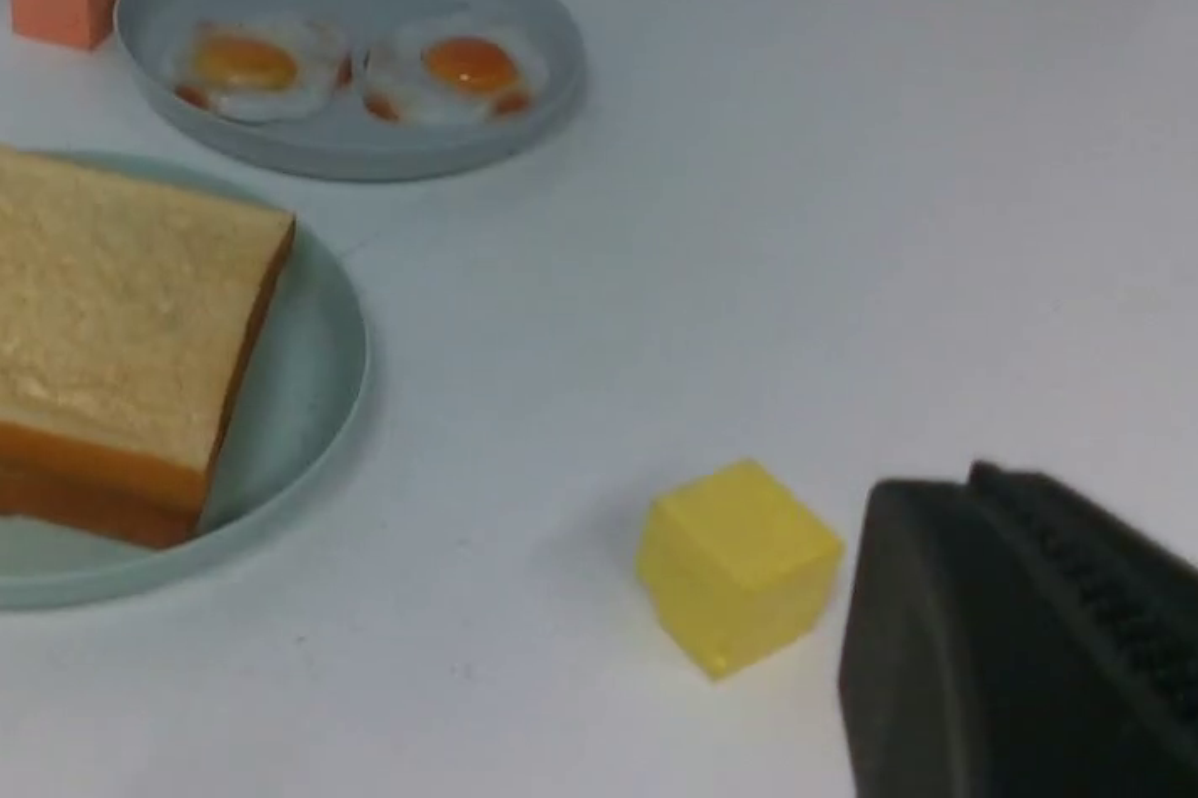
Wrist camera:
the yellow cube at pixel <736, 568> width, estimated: 4.8 cm.
